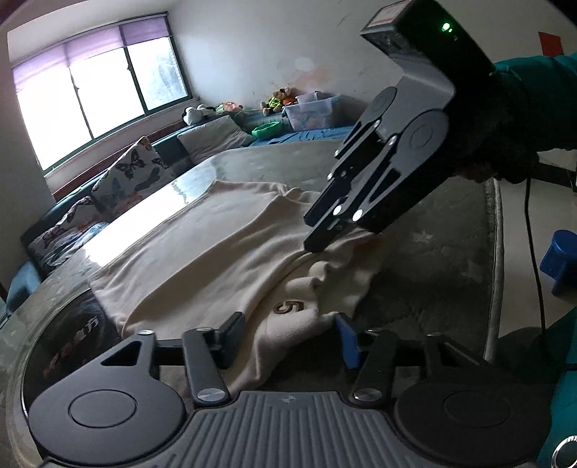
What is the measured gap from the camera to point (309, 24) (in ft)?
5.244

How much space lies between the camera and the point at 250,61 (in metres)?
2.125

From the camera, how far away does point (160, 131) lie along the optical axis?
2.271m

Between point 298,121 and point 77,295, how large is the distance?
6.925 feet

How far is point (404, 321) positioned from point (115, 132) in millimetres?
2996

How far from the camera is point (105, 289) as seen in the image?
11.40 inches

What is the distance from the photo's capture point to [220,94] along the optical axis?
8.501 feet

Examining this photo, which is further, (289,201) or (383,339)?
(289,201)

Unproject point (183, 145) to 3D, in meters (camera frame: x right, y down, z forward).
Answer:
(-0.915, -0.929, 2.058)

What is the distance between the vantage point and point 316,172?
0.410 meters

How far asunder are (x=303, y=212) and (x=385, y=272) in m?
0.123

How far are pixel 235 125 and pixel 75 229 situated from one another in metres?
1.690

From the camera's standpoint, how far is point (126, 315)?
9.36 inches

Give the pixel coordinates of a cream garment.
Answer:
(201,248)

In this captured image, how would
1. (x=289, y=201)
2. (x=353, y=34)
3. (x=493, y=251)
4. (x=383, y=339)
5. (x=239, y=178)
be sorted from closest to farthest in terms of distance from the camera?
1. (x=383, y=339)
2. (x=493, y=251)
3. (x=289, y=201)
4. (x=239, y=178)
5. (x=353, y=34)

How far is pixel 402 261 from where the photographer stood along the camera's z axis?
20.7 cm

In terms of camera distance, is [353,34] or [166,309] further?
[353,34]

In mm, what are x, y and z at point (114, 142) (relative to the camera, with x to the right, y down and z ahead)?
(-1798, -1139, 2152)
